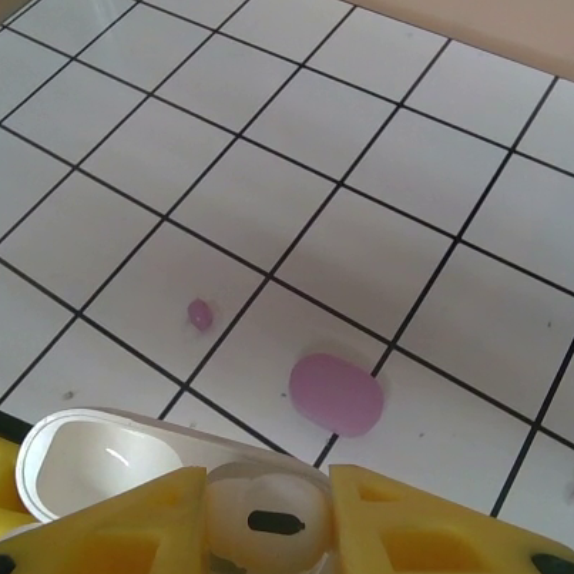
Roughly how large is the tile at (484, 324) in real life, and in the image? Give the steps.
Real size ≈ 9.4 cm
Edges: (428, 296), (560, 362)
Apparent size = √((560 - 428)² + (362 - 296)²) = 148 px
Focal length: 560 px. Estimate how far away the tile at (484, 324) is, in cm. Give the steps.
Distance = focal length × real size / apparent size = 560 × 9.4 / 148 = 35.6 cm
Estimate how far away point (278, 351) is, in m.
0.382
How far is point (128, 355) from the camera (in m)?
0.389
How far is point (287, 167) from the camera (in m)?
0.458
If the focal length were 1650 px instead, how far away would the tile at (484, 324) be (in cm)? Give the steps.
Distance = focal length × real size / apparent size = 1650 × 9.4 / 148 = 104.8 cm
